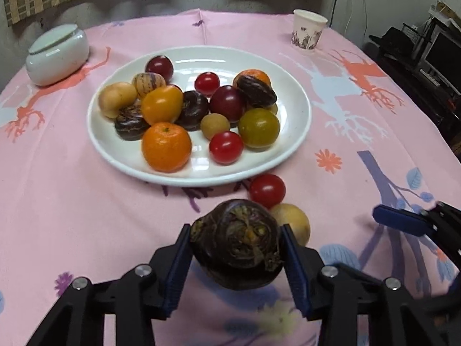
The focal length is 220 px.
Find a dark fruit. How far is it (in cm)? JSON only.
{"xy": [238, 242], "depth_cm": 9.6}
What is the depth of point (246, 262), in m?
0.094
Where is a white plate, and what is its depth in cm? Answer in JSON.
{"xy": [293, 145], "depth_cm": 19.0}
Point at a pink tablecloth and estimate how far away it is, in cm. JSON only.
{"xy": [56, 196], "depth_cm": 16.9}
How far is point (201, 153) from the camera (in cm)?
21.1
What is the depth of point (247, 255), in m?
0.094
